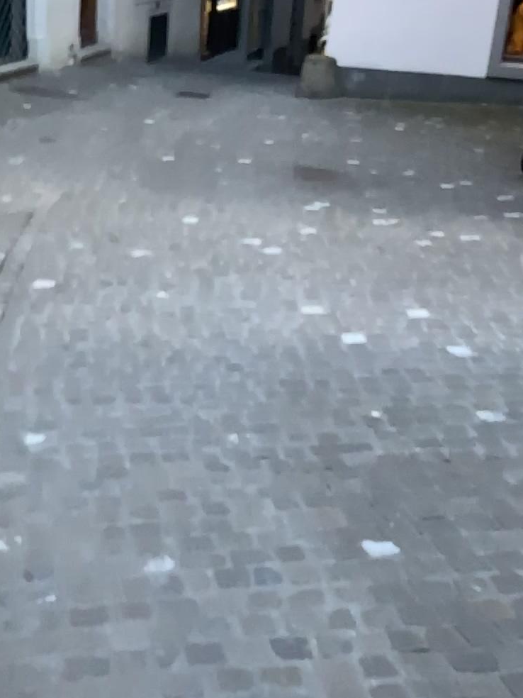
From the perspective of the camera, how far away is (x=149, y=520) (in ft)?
10.1

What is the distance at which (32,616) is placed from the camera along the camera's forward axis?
2.58 m

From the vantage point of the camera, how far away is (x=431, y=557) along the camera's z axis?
2882 millimetres

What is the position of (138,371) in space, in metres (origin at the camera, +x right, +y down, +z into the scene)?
(-0.47, 0.09, 4.31)

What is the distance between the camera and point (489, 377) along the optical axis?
4.33 meters

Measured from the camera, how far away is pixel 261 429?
12.3ft

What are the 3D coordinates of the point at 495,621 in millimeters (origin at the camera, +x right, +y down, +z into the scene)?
(526, 615, 2563)

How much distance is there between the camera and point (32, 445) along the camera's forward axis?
3590 mm

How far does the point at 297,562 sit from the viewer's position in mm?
2851

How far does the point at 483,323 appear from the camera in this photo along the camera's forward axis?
5.02 metres

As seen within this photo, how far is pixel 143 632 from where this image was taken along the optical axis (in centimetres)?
252
